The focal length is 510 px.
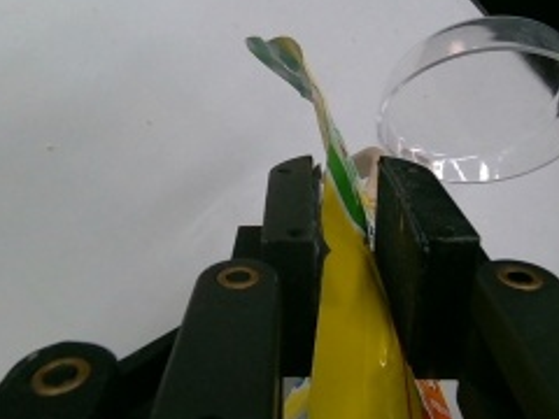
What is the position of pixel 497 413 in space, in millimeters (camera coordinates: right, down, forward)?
(30, 28, 68)

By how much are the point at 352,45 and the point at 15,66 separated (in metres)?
0.223

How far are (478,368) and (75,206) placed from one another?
0.759 feet

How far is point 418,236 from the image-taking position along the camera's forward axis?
79mm

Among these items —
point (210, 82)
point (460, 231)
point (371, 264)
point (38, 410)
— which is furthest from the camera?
point (210, 82)

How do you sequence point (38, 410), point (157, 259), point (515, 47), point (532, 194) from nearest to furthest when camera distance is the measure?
point (38, 410) → point (515, 47) → point (157, 259) → point (532, 194)

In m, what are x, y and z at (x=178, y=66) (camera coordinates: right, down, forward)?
(-0.061, -0.087, 0.304)

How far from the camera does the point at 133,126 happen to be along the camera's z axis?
28.4 cm

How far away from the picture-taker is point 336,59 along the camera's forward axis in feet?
1.170

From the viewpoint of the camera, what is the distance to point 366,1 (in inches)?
15.09

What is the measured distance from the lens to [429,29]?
1.325 feet

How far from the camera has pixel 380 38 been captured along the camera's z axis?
0.380 meters

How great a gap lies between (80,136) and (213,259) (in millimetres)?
97

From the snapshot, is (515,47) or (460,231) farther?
(515,47)

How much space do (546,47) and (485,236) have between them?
0.773 ft

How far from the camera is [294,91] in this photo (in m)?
0.335

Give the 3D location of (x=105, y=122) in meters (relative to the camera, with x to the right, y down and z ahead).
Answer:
(-0.095, -0.048, 0.278)

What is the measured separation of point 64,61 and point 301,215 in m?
0.239

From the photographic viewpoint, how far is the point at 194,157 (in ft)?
0.965

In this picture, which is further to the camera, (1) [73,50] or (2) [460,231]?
(1) [73,50]

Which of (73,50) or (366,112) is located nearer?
(73,50)

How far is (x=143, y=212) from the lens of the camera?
274 mm

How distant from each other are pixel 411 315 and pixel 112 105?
0.242 metres
